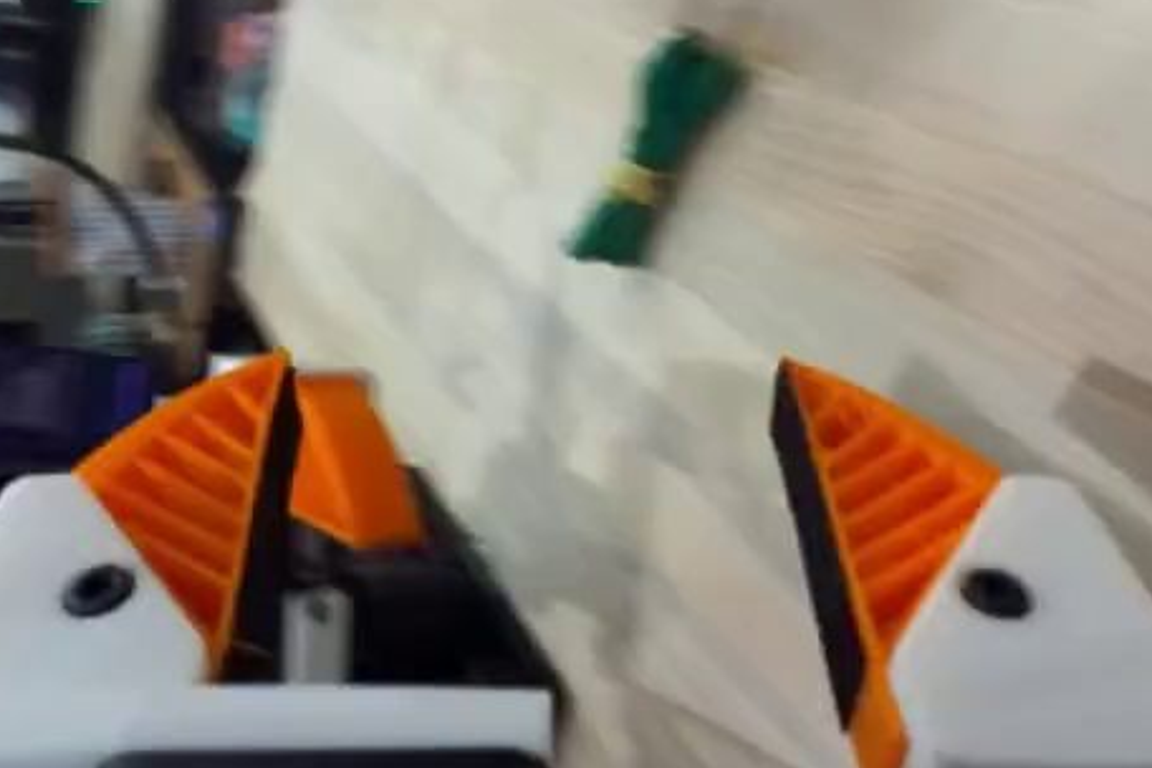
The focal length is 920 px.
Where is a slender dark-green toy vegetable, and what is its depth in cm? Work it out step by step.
Location: (693, 69)
Opposite edges: (587, 259), (711, 45)
Size in pixels = √((711 − 587)² + (259 − 45)²) = 247 px
Physical size ≈ 9.7 cm
Depth = focal length × physical size ÷ size in pixels = 920 × 9.7 ÷ 247 = 36.1 cm
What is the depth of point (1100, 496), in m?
0.240
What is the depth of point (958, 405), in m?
0.274
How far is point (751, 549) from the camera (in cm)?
34.1
